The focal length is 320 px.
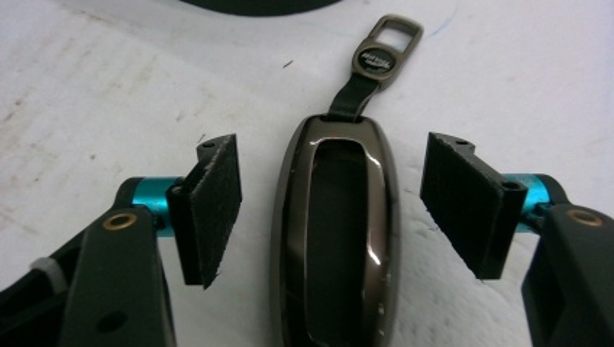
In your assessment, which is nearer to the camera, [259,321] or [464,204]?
[464,204]

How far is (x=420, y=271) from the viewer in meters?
0.106

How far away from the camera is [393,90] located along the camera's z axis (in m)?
0.135

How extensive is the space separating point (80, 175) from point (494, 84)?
17.5 cm

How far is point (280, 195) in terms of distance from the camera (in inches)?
4.24

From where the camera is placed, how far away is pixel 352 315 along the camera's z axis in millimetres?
83

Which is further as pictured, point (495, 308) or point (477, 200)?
point (495, 308)

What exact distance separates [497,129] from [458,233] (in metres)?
0.065

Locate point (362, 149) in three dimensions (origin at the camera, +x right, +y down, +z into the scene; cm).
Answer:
(1.9, -0.8, 10.5)

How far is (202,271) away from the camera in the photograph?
0.244 feet

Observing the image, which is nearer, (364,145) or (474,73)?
(364,145)

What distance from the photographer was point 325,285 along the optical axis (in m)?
0.086

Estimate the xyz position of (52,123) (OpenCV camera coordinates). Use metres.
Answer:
(-0.108, -0.021, 0.133)

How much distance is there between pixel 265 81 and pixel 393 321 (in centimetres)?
10.6

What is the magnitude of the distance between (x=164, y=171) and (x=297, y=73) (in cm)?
7.0

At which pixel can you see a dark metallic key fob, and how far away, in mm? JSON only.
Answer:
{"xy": [336, 239], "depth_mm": 91}

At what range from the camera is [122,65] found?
14.5 centimetres

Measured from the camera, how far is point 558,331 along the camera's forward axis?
0.182 ft
